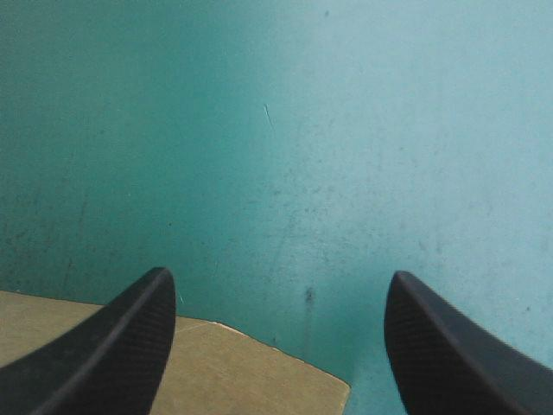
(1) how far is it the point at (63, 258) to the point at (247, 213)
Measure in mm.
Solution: ~158mm
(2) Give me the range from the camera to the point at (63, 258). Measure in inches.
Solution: It's about 13.7in away.
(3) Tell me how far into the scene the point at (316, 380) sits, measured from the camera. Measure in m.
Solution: Somewhere near 0.269m.
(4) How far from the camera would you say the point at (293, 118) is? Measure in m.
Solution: That's 0.325m.
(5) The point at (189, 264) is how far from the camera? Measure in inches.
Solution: The depth is 12.6in.
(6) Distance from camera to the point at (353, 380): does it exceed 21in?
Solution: no
